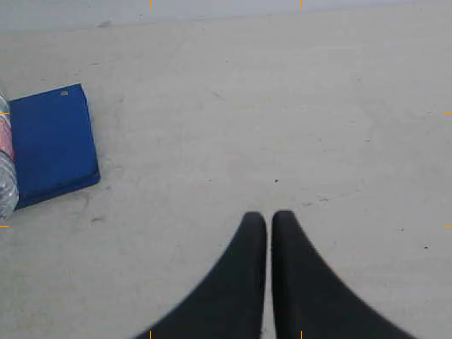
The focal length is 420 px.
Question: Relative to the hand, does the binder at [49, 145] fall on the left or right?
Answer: left

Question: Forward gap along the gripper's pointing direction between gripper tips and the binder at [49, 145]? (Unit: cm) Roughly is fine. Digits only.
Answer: 28

